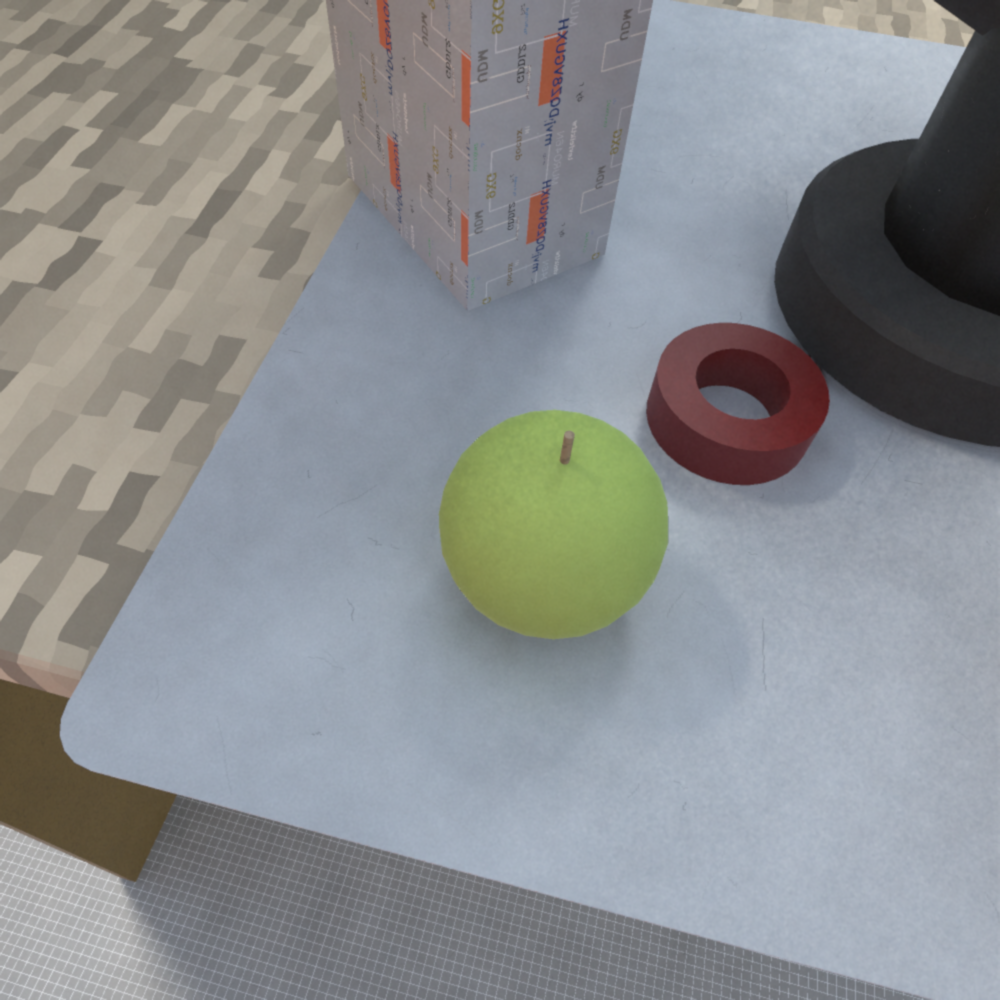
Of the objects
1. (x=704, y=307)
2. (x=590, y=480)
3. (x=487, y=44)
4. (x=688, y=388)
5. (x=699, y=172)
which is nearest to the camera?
(x=590, y=480)

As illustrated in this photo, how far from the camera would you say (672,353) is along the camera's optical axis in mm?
270

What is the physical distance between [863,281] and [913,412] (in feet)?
0.160

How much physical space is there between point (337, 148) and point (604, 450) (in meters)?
0.247

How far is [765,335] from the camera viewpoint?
27.7 centimetres

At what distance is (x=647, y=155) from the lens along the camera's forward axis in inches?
14.54

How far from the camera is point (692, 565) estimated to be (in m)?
0.245

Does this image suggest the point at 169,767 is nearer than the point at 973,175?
Yes

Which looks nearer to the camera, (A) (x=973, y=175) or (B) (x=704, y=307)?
(A) (x=973, y=175)

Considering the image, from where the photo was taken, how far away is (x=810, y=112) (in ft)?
1.303

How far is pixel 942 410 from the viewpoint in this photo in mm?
267

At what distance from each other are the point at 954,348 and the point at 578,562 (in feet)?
0.523

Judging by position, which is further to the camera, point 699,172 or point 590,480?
point 699,172

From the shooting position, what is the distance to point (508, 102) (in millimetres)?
243

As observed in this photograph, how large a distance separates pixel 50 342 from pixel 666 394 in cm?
22.4

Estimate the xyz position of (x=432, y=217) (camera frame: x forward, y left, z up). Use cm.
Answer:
(29.3, 2.5, 10.6)

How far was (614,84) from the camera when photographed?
0.262 meters

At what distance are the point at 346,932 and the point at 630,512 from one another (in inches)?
33.11

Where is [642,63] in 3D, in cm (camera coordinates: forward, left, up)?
(41.7, -7.6, 23.3)

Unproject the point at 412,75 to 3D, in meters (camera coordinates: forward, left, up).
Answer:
(0.258, 0.029, 0.140)

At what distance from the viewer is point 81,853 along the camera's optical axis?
748 mm

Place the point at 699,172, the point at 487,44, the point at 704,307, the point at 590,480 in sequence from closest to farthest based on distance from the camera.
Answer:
the point at 590,480, the point at 487,44, the point at 704,307, the point at 699,172

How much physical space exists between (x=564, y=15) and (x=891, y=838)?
24.7 cm
